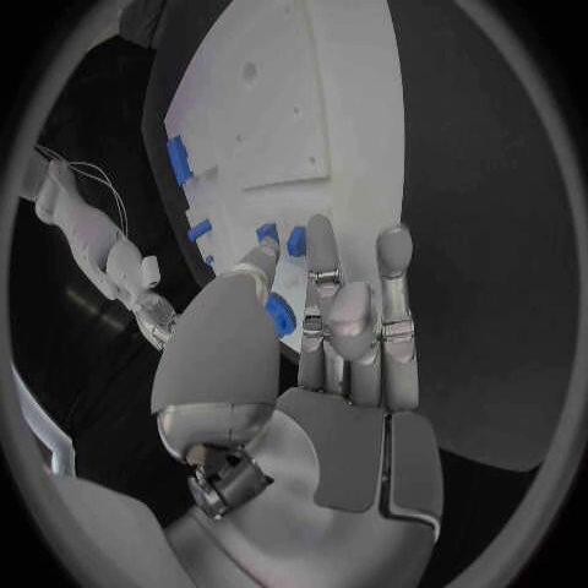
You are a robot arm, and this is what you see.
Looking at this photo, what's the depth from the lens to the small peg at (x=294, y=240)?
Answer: I'd say 134 mm.
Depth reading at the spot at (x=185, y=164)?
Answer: 193 mm.
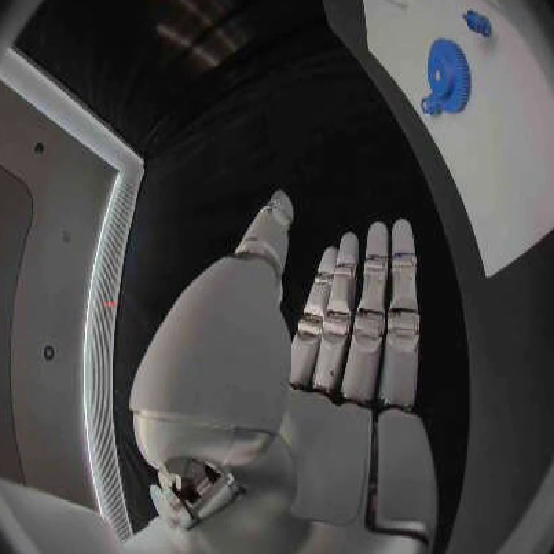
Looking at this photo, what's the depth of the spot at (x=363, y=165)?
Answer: I'd say 632 mm.
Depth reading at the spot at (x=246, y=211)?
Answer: 795 mm.
